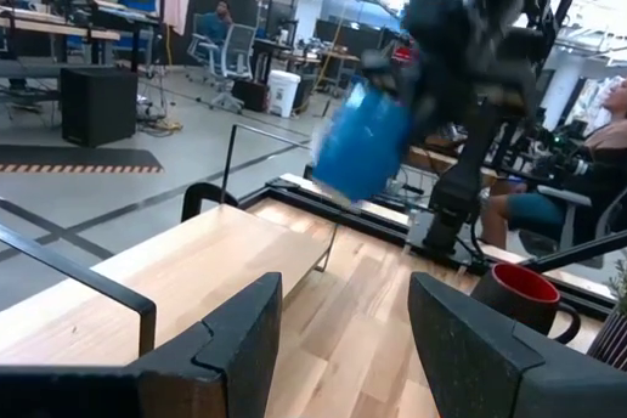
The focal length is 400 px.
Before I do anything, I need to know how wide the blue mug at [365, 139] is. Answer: 7.9 cm
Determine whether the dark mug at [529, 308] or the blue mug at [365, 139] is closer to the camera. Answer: the blue mug
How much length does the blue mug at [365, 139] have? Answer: 11.2 cm
